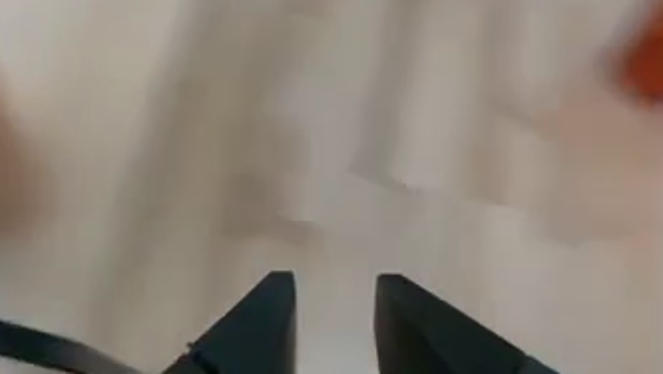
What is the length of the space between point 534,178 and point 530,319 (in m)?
0.107

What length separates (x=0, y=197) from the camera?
26.8 centimetres

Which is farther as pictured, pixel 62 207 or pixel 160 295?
pixel 160 295

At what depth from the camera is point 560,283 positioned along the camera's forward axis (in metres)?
0.471

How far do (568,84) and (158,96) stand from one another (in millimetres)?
347

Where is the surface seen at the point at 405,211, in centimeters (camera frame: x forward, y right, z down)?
(47.8, 5.2, 1.8)

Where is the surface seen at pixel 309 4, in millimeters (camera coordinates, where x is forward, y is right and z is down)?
(532, -19, -150)

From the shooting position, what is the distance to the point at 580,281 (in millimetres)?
473

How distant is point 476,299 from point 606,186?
138 millimetres

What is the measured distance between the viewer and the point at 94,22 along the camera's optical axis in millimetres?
338

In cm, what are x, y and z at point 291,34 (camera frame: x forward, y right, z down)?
(52.0, -3.3, -12.3)

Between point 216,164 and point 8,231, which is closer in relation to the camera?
point 8,231

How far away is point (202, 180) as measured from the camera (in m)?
0.469

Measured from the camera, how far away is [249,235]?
0.459 metres

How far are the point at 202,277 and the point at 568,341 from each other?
25.7 cm

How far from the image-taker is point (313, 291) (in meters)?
0.449

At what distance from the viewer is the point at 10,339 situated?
0.807 feet

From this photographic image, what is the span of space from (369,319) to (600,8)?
334 millimetres

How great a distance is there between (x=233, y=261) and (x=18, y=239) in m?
0.179

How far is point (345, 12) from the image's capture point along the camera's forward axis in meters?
0.533

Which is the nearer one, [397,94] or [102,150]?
[102,150]
